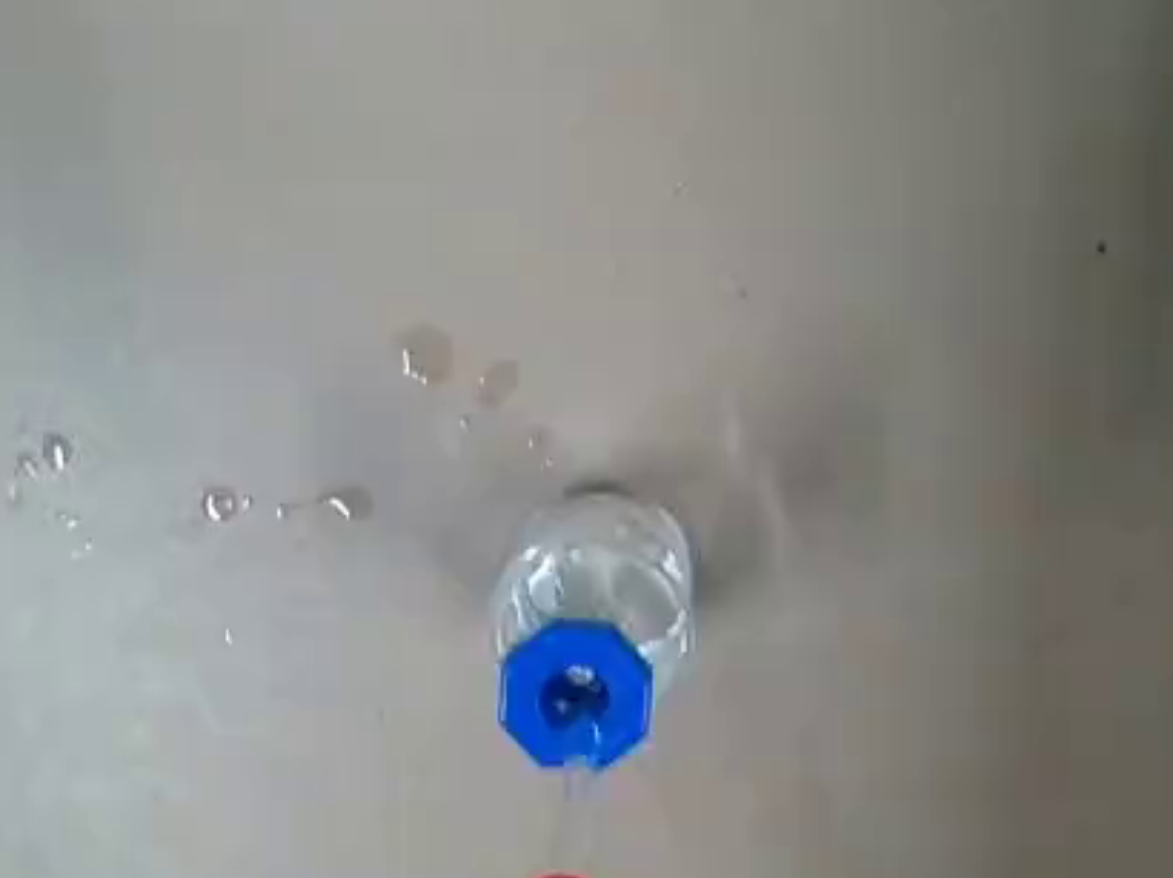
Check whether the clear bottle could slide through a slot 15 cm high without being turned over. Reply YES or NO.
YES
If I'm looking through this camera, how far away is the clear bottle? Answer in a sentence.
In this image, the depth of the clear bottle is roughly 27 cm.
